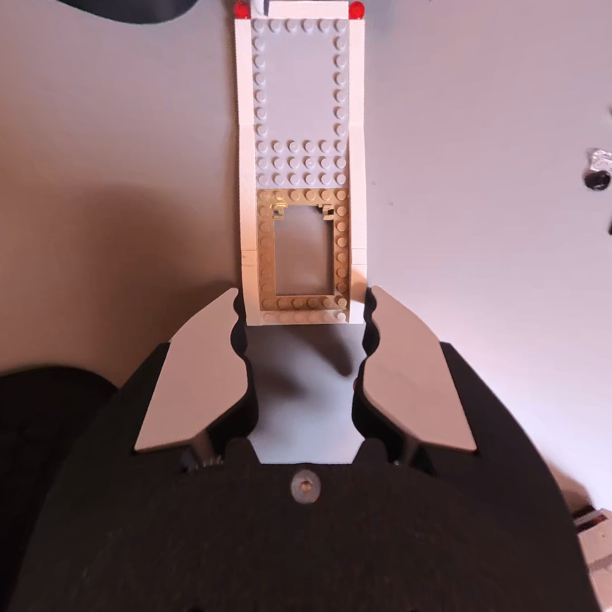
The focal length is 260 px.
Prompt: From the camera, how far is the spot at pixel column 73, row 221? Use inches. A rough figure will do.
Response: Around 6 in

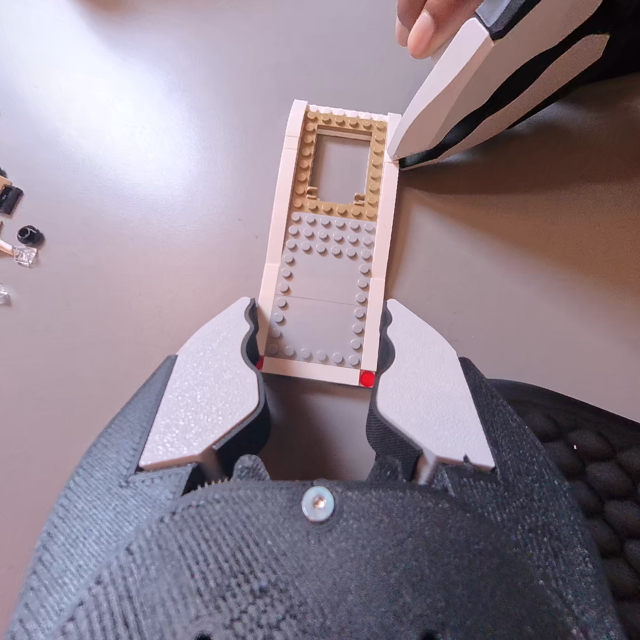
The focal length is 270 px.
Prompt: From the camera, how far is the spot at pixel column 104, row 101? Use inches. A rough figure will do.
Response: Around 6 in

